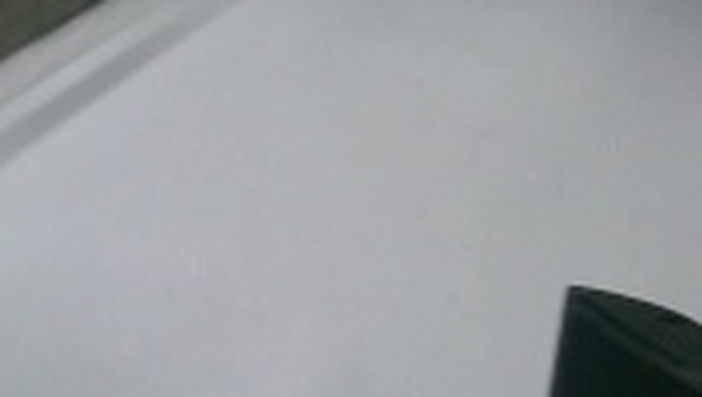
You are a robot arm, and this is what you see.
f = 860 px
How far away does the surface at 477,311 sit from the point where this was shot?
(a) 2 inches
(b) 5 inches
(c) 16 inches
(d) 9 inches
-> d
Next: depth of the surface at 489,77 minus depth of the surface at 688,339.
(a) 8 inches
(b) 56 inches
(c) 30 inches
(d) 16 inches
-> a
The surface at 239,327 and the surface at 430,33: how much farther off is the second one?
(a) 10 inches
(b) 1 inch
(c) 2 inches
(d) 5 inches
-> d
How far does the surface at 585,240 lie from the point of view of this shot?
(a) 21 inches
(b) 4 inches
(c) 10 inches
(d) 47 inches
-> c
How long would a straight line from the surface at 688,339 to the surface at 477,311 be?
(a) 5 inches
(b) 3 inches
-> a
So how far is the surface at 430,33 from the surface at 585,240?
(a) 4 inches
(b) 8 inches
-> a
